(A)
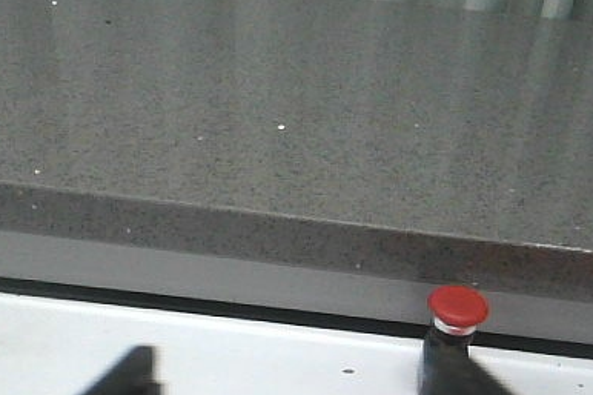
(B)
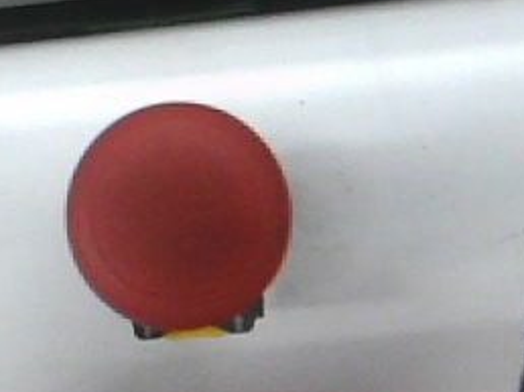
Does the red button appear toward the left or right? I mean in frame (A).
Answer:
right
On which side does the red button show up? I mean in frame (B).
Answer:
left
